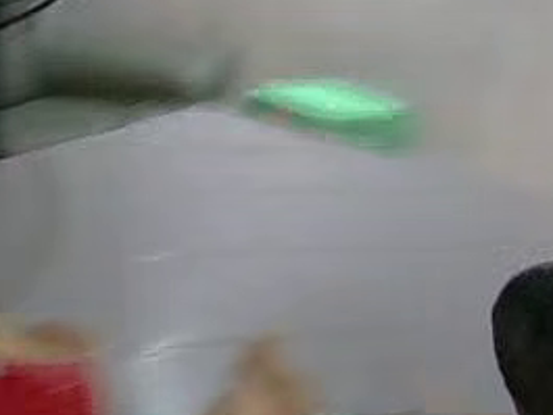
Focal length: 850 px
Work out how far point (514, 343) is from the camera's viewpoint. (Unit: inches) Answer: Approx. 4.1 inches
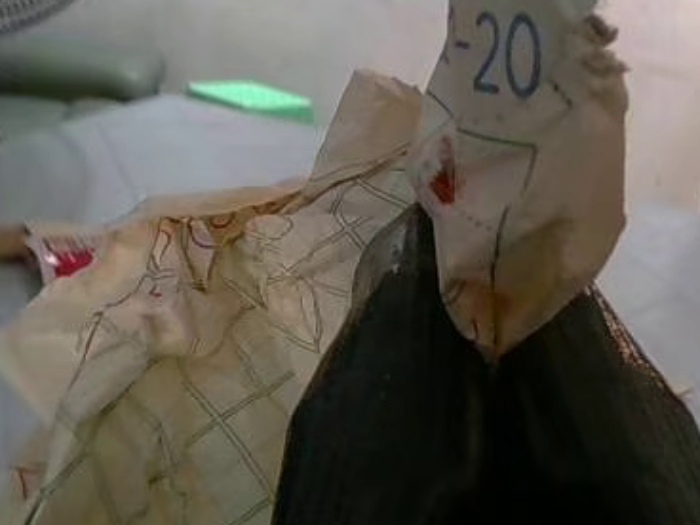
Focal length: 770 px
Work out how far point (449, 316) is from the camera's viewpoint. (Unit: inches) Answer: Approx. 2.5 inches
